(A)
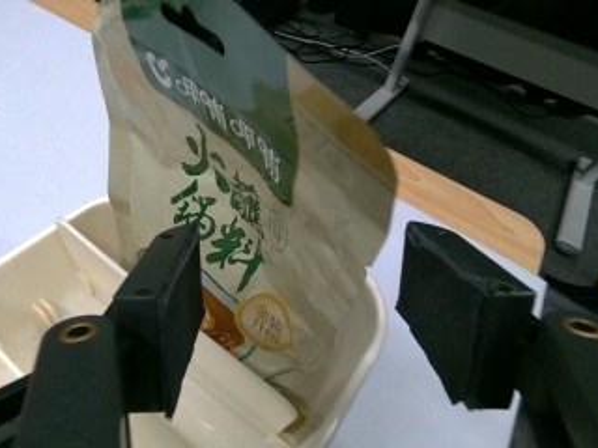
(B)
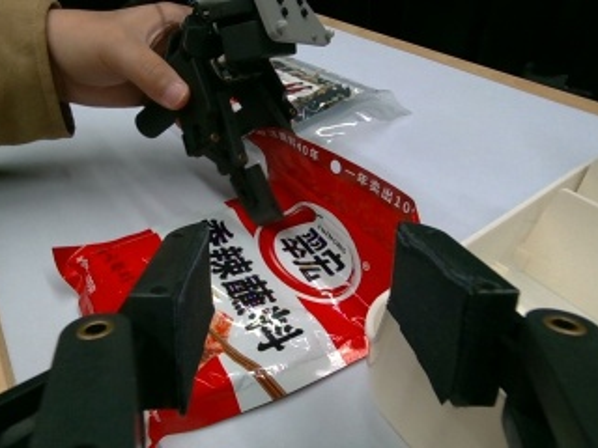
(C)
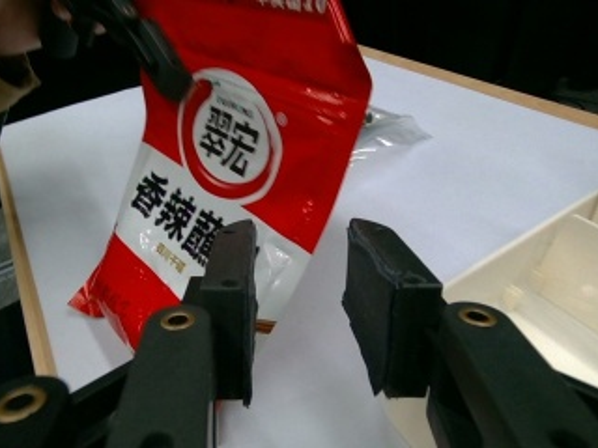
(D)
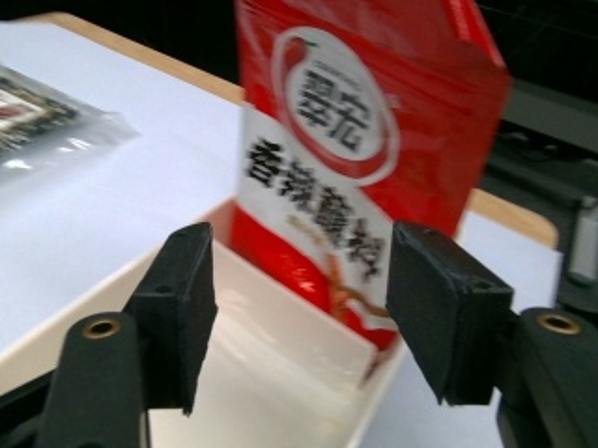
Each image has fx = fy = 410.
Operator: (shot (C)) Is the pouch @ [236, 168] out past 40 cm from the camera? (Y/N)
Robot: N
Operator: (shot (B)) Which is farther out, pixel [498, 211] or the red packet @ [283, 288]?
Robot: Pixel [498, 211]
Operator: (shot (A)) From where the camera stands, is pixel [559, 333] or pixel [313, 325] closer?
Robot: Pixel [559, 333]
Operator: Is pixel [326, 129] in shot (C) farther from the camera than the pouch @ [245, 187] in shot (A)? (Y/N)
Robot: Y
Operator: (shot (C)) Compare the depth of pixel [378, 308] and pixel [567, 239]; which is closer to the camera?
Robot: Pixel [378, 308]
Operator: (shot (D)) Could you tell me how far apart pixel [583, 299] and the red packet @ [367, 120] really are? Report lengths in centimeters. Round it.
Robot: 145 cm
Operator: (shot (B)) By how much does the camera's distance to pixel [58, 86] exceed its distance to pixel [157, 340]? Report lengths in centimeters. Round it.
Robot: 20 cm
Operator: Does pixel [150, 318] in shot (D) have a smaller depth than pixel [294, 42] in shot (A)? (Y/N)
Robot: Y
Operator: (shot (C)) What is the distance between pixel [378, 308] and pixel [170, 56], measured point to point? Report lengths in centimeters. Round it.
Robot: 18 cm
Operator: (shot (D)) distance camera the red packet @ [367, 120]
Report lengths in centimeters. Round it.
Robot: 17 cm
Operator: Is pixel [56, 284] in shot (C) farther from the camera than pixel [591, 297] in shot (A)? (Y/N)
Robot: N
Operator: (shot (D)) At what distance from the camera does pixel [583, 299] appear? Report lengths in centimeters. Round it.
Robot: 132 cm
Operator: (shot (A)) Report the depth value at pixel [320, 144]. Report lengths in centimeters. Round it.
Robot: 9 cm
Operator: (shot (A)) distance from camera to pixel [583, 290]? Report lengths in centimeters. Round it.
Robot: 119 cm
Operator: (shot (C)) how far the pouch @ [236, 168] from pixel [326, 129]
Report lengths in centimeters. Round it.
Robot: 6 cm
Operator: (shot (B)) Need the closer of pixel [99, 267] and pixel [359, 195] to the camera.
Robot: Pixel [99, 267]
